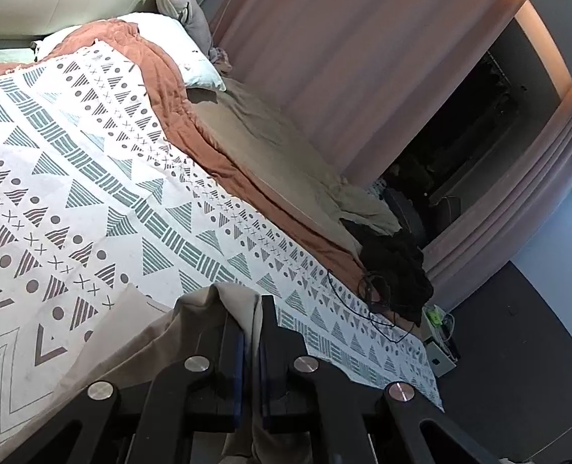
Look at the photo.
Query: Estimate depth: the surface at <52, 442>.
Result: 41 mm.
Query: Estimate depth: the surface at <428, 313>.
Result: 1788 mm.
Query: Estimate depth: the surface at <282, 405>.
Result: 70 mm.
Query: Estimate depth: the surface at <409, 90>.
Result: 1428 mm.
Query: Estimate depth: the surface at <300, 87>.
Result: 1466 mm.
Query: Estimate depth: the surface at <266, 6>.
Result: 1272 mm.
